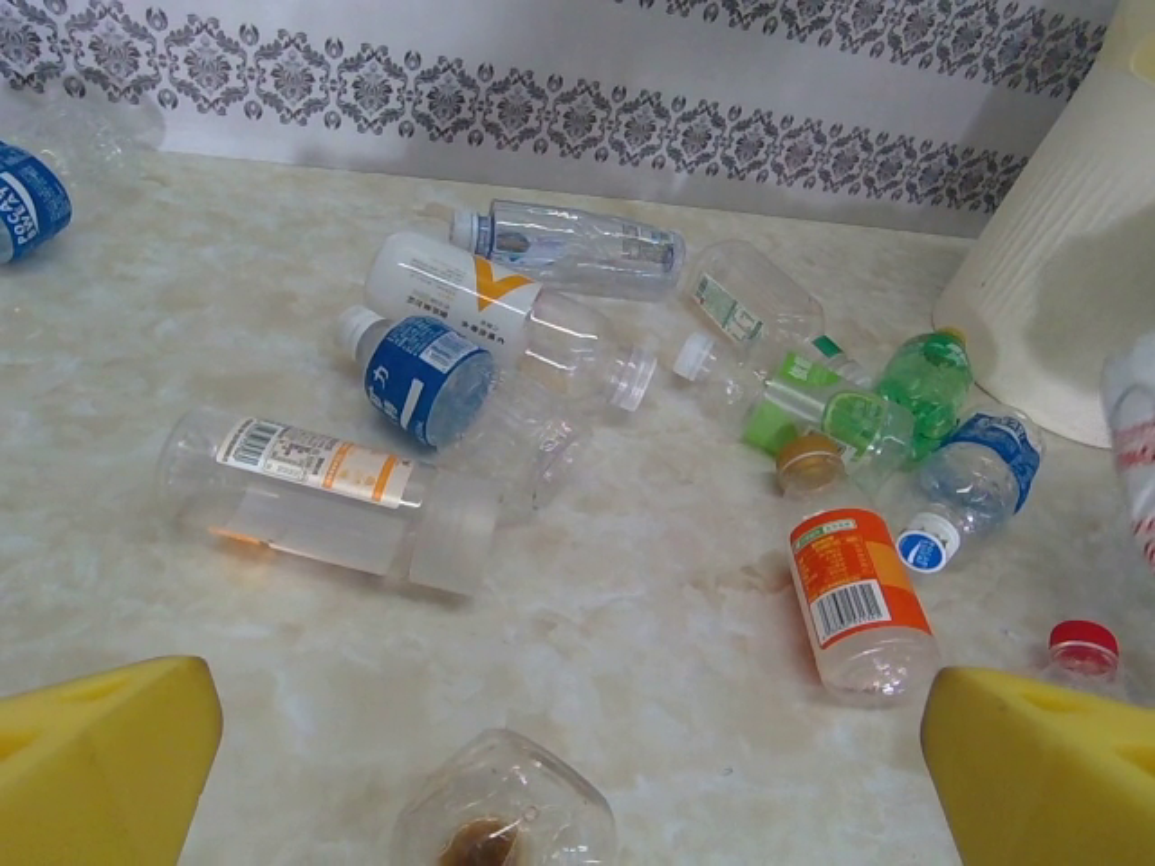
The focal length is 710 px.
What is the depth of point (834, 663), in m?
0.35
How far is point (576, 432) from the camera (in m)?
0.42
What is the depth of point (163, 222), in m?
0.50
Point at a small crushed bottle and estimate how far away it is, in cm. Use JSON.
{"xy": [506, 816], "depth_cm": 29.4}
